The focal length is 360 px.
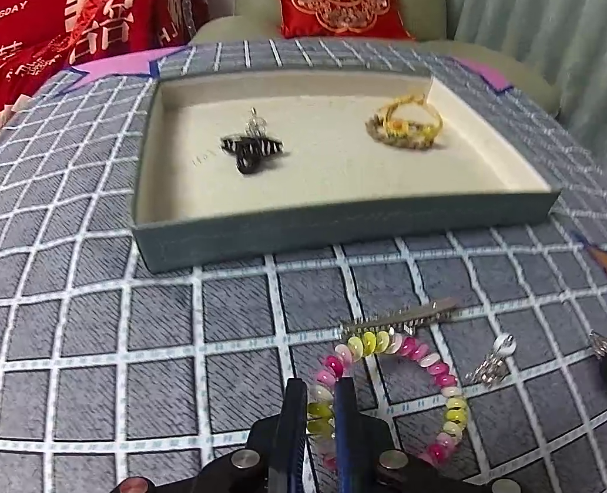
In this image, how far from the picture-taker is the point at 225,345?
160mm

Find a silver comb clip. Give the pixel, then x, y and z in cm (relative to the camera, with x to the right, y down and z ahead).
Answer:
[399, 317], at (4.8, 3.5, 17.5)

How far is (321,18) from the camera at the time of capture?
0.916 meters

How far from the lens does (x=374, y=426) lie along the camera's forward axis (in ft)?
0.286

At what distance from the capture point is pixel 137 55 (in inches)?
18.15

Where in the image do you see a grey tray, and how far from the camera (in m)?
(340,230), 0.198 m

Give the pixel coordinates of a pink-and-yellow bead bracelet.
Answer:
(429, 364)

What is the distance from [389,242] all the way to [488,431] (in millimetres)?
121

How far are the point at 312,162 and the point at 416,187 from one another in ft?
0.251

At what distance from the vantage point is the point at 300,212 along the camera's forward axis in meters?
0.179

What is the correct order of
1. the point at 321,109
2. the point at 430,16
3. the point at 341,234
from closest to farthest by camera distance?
the point at 341,234 < the point at 321,109 < the point at 430,16

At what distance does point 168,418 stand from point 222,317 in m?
0.055

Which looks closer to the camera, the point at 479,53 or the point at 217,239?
the point at 217,239

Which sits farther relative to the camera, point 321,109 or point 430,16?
point 430,16

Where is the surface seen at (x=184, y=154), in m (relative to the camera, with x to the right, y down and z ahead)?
(-0.089, -0.072, 0.259)

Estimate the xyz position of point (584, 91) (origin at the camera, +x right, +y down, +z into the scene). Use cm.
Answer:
(75.0, -46.4, 70.7)

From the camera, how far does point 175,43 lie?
78.1 cm

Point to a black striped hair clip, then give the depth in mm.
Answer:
(250,148), 240 mm

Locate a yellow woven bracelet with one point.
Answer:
(404,125)

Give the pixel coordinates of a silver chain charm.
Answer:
(493, 361)

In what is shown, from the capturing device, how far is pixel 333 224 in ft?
0.629

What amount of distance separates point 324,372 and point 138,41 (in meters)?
0.925

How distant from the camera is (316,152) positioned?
268mm
